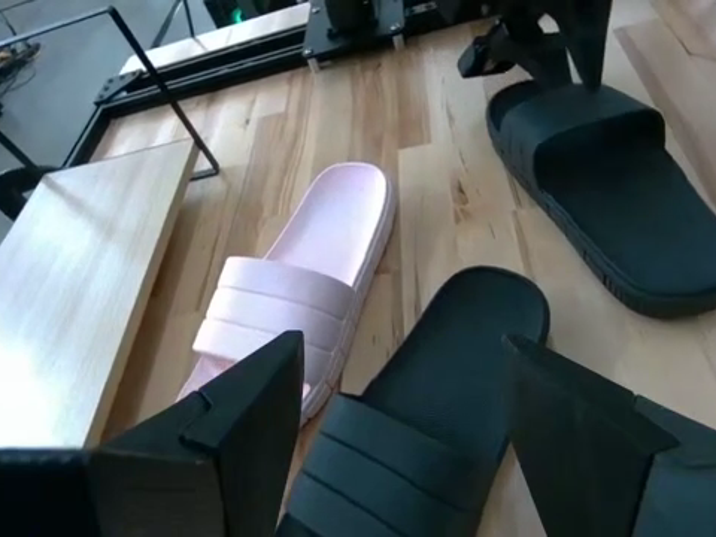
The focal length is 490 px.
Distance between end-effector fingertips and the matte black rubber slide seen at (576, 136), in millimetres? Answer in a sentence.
The matte black rubber slide seen at (576, 136) lies roughly 292 mm from the fingertips.
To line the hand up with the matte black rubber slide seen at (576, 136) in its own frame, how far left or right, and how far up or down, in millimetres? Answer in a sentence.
Aligning the claw with the matte black rubber slide seen at (576, 136) in the end effector's frame takes 137 mm right and 30 mm up.
